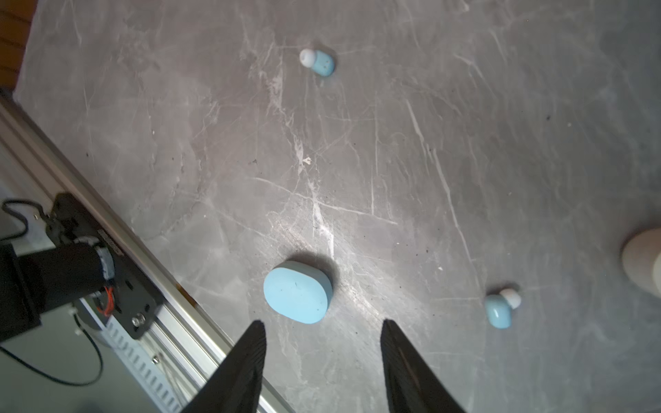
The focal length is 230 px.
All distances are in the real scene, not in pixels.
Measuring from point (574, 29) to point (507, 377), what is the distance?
0.230 m

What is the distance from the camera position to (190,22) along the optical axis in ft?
0.742

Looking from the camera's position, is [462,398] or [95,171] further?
[95,171]

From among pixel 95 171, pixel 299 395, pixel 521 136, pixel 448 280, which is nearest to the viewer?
pixel 521 136

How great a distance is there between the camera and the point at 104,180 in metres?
0.283

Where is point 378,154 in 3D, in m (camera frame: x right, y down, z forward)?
(0.045, -0.034, 0.188)

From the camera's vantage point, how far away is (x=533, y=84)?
6.09 inches

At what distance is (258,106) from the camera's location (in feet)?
0.702

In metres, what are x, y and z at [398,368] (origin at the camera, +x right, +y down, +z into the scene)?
(0.024, 0.050, 0.074)

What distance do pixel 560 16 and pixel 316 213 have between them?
207 mm

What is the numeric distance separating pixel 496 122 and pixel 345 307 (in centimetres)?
18.1

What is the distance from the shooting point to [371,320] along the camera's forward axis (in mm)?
203

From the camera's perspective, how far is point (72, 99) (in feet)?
0.938

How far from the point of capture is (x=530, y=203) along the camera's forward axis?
161mm

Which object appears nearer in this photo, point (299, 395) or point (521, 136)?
point (521, 136)

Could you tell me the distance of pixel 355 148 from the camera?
0.192 m

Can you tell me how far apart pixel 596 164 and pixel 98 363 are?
570mm

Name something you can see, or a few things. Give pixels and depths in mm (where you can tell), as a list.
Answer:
- white case [644,264]
- light blue charging case [297,291]: 192 mm
